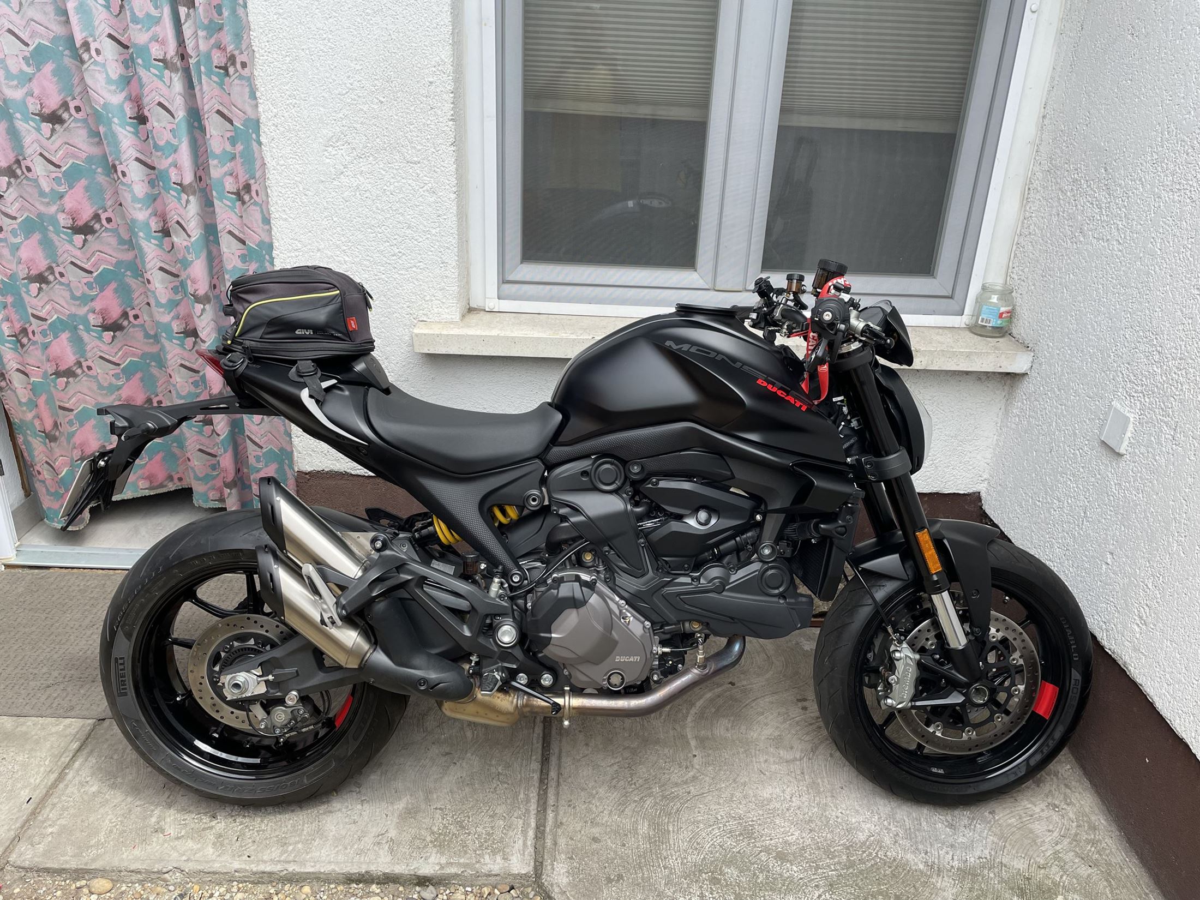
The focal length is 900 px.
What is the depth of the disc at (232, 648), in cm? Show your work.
Edges: (249, 614), (249, 732)
Actual size: about 23.6 cm
Apparent size = 732 - 614 = 118 px
Depth = focal length * actual size / apparent size = 900 * 23.6 / 118 = 180.0 cm
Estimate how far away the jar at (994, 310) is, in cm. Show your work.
Edges: (991, 282), (991, 337)
Actual size: about 15.4 cm
Apparent size = 337 - 282 = 55 px
Depth = focal length * actual size / apparent size = 900 * 15.4 / 55 = 252.0 cm
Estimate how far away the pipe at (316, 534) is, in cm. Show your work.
Edges: (259, 486), (359, 572)
Actual size: about 24.5 cm
Apparent size = sqrt((359 - 259)^2 + (572 - 486)^2) = 132 px
Depth = focal length * actual size / apparent size = 900 * 24.5 / 132 = 167.0 cm
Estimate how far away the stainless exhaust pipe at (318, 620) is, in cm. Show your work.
Edges: (256, 549), (370, 653)
Actual size: about 29.0 cm
Apparent size = sqrt((370 - 256)^2 + (653 - 549)^2) = 154 px
Depth = focal length * actual size / apparent size = 900 * 29.0 / 154 = 169.5 cm
